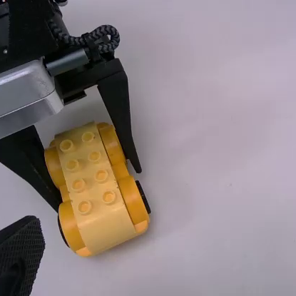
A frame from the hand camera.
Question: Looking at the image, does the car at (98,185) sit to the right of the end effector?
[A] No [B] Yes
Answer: [A] No

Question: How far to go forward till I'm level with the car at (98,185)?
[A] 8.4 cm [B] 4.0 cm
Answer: [A] 8.4 cm

